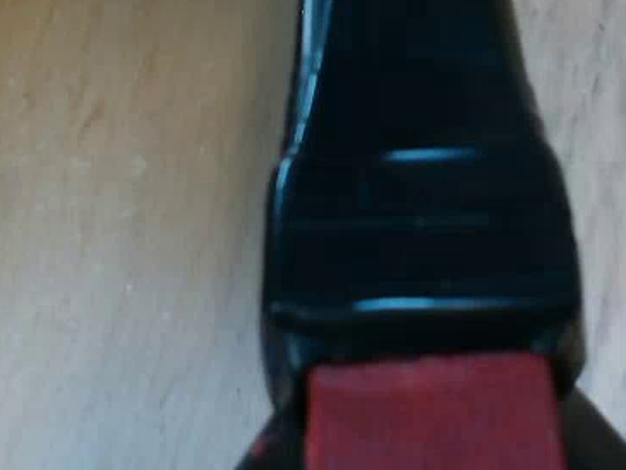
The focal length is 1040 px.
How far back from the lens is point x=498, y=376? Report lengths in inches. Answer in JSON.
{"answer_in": 3.5}
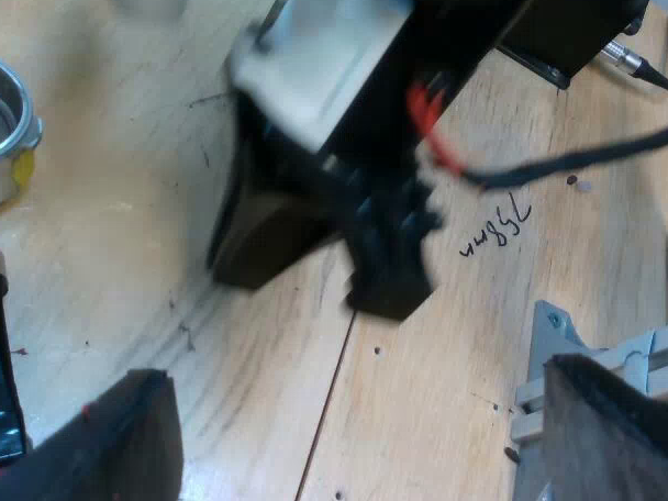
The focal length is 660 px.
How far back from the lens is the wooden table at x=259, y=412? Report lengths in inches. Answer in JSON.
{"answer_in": 11.1}
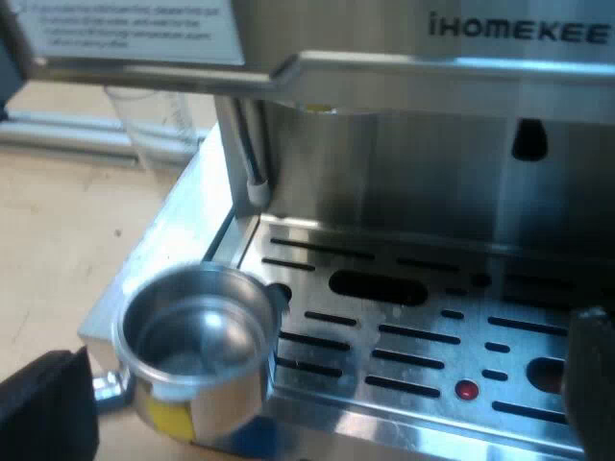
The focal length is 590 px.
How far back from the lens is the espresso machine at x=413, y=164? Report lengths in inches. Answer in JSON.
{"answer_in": 12.4}
